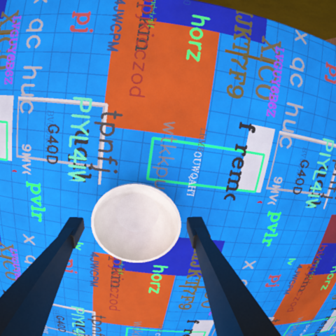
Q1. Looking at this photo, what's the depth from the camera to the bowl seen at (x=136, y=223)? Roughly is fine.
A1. 31 centimetres

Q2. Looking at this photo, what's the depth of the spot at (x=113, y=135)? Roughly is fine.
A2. 28 centimetres

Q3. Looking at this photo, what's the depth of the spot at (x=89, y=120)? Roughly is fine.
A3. 28 centimetres

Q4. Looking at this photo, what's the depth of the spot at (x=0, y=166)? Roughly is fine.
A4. 28 centimetres

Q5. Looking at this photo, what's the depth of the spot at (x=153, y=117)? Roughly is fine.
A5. 28 centimetres

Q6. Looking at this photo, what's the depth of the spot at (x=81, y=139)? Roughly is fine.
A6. 28 centimetres

